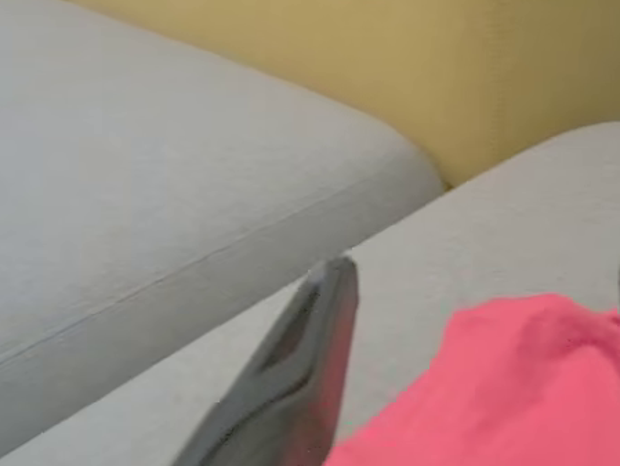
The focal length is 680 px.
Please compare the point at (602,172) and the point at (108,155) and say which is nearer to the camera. the point at (602,172)
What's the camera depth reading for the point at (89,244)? 20.8 inches
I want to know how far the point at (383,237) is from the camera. 18.2 inches
